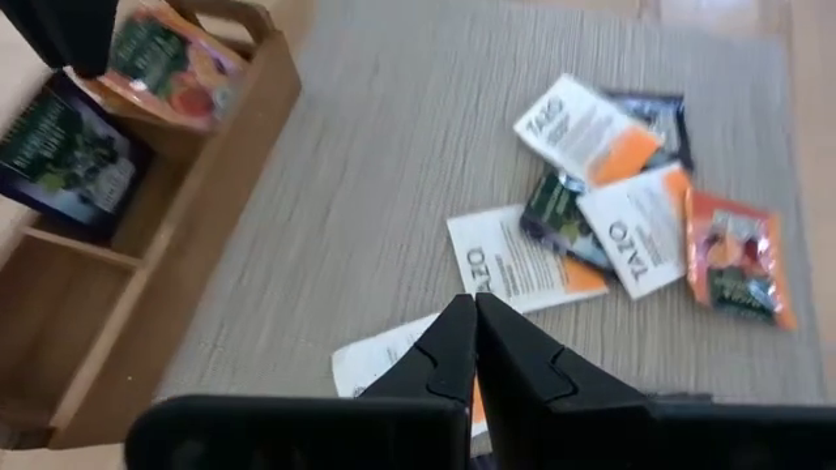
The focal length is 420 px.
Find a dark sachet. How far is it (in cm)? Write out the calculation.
Pixel: (59, 149)
Opposite edges: (42, 211), (100, 107)
Size in pixels = √((100 - 42)² + (211 - 107)²) = 119 px
True size ≈ 6.1 cm
Depth = focal length × true size / size in pixels = 420 × 6.1 / 119 = 21.5 cm
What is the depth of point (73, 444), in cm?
17.8
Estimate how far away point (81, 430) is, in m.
0.18
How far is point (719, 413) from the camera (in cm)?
3.4
